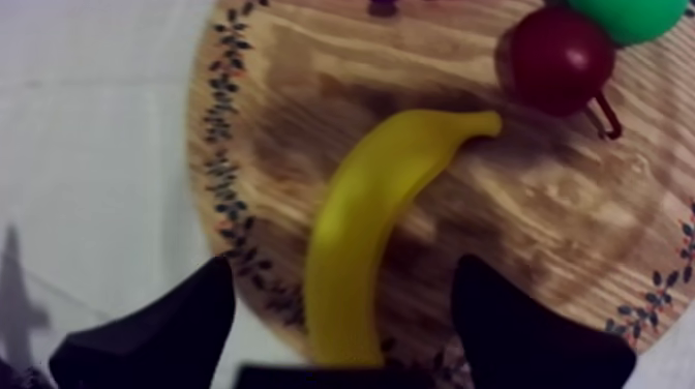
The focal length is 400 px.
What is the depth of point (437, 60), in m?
0.18
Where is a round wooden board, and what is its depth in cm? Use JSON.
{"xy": [563, 203], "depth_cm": 17.2}
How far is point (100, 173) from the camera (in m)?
0.24
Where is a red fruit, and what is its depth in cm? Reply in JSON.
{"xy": [561, 49], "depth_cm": 13.4}
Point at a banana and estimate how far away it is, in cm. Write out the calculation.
Location: (403, 153)
Opposite edges: (313, 358), (437, 111)
Span in pixels = √((437 - 313)² + (358 - 111)²) = 276 px
True span ≈ 12.1 cm
Depth = focal length × true span / span in pixels = 400 × 12.1 / 276 = 17.5 cm
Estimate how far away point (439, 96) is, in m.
0.18
